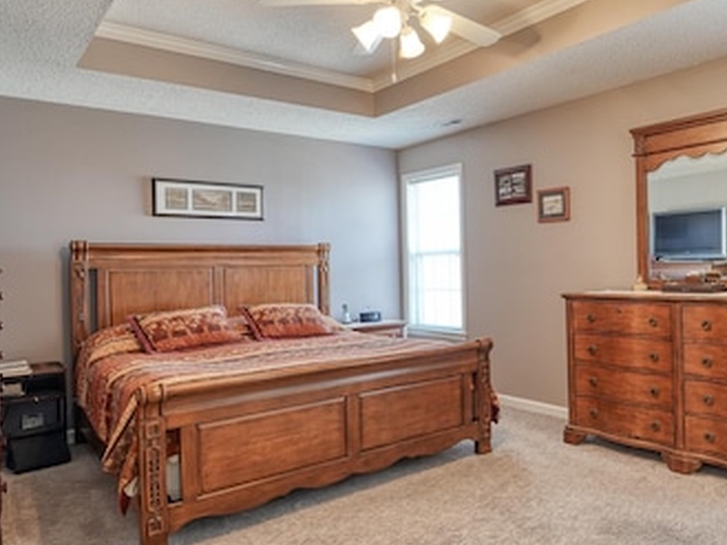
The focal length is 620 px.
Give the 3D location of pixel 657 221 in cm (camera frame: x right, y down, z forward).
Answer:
(197, -34, 388)

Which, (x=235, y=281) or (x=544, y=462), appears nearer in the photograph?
(x=544, y=462)

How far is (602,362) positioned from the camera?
3.76 metres

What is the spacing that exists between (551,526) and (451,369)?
1190mm

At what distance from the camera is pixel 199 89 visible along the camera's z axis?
14.3 feet

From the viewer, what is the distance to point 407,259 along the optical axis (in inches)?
246

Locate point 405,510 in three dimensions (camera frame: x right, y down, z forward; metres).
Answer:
(0.22, 1.17, 3.03)

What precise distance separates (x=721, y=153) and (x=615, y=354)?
1.39m

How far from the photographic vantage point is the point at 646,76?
3.87 meters

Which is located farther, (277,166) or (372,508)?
(277,166)

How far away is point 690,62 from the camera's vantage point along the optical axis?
3.59 meters

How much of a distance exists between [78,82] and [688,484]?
14.5 ft

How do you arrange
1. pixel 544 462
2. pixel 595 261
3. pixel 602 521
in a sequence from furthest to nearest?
pixel 595 261 > pixel 544 462 > pixel 602 521

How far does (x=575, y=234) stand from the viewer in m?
4.49

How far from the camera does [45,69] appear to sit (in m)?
3.99

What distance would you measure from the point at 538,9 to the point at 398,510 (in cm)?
291

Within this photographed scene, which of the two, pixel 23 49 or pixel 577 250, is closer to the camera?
pixel 23 49

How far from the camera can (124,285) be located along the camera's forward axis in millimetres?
4773

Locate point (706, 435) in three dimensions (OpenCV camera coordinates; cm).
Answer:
(190, 90, 319)

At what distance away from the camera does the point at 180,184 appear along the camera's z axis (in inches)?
202

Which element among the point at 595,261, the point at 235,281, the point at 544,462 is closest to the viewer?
the point at 544,462

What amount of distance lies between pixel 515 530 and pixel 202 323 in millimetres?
2649

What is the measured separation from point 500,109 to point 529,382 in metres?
2.22
